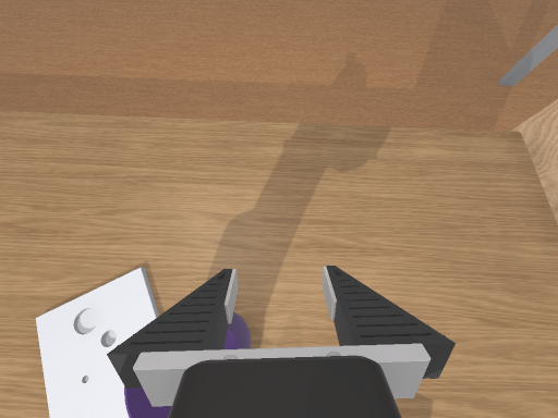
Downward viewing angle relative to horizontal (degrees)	70
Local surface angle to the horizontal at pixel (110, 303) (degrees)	0
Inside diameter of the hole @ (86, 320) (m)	0.03
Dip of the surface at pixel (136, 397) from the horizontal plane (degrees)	90
